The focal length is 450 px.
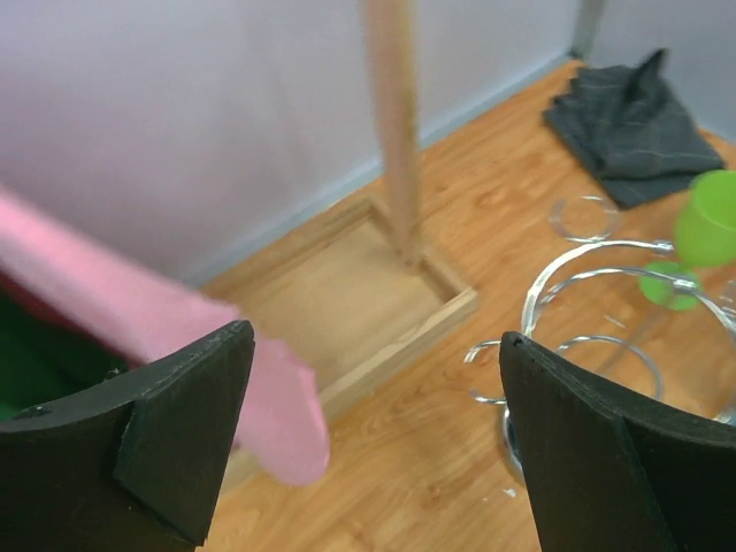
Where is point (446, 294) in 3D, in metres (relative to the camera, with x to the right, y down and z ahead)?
(0.095, 0.020, 0.598)

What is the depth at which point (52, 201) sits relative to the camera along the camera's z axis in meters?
0.504

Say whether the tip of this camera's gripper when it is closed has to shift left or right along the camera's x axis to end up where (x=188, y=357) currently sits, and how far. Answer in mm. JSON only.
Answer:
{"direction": "left", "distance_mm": 45}

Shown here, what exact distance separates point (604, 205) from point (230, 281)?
0.560 metres

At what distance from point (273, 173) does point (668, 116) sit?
1.991ft

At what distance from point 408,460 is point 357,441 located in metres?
0.065

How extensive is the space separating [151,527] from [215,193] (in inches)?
23.44

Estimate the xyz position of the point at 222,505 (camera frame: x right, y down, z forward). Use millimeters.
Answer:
(-177, 261, 515)

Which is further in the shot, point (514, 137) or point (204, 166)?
point (514, 137)

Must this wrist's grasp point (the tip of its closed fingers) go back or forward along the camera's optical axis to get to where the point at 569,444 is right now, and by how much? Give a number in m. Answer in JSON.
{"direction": "back", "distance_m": 0.055}

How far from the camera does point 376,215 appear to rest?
26.45 inches

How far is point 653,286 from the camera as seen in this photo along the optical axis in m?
0.582

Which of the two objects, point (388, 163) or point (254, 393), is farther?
point (388, 163)

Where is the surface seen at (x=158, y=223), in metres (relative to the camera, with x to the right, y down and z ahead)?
(-0.294, -0.076, 0.605)

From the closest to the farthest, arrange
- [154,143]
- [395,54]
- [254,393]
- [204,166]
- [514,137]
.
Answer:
[254,393]
[395,54]
[154,143]
[204,166]
[514,137]

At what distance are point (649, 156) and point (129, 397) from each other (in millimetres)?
747

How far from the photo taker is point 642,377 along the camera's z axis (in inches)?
20.88

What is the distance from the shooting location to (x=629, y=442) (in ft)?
0.237

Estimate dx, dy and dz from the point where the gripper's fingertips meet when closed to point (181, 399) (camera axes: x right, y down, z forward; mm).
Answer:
(-41, 7, -53)

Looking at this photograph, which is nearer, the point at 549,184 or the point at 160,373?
the point at 160,373

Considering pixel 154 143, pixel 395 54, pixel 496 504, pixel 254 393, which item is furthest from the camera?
pixel 154 143

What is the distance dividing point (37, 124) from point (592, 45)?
918 mm

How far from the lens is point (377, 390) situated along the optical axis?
564 millimetres

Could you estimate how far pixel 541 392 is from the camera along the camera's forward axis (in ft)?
0.364

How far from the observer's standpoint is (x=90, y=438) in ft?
0.219

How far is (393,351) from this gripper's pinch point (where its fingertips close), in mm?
389

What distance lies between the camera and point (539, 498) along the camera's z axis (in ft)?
0.363
